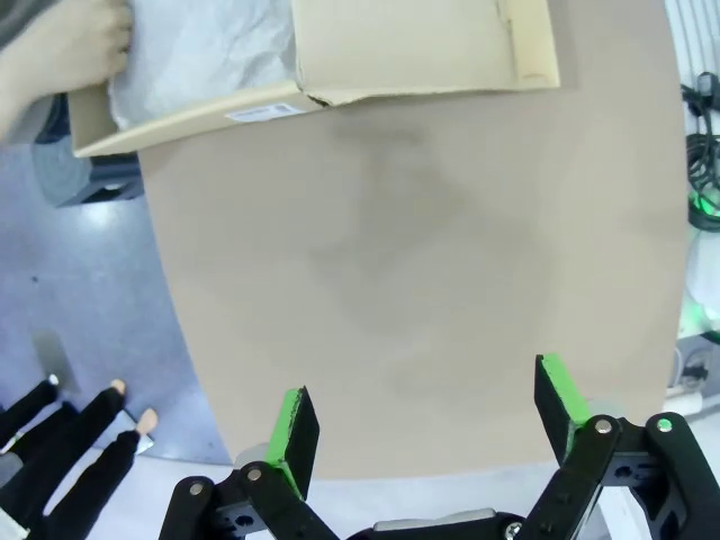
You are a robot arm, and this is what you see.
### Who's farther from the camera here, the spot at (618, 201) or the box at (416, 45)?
The spot at (618, 201)

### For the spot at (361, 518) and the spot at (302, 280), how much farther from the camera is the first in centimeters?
~136 cm

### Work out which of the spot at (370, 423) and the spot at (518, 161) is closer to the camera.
The spot at (518, 161)

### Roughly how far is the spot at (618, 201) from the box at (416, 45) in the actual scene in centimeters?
~26 cm

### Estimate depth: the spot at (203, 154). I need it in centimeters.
~39 cm

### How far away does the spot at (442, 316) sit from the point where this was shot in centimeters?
~42 cm

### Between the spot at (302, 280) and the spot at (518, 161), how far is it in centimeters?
~25 cm

